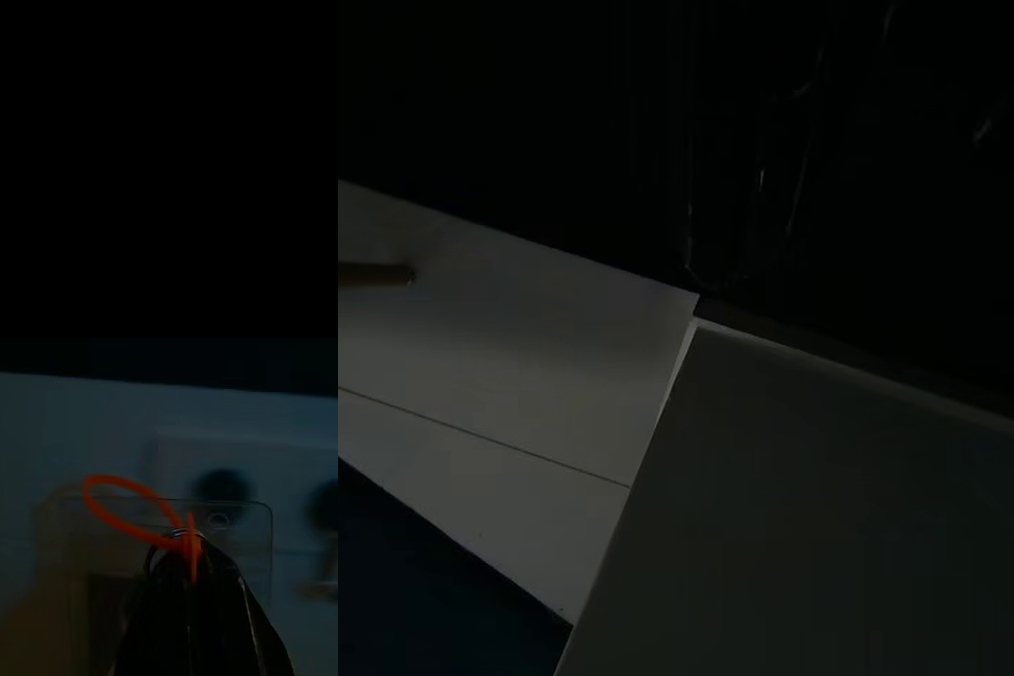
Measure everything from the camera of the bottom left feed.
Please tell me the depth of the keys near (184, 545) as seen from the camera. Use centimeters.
9.8 centimeters
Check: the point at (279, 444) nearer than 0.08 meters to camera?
no
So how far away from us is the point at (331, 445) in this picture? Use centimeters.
14.9 centimeters
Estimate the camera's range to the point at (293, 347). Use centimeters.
14.7 centimeters
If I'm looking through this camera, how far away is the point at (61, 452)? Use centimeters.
14.2 centimeters
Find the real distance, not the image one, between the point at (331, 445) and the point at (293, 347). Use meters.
0.036 meters
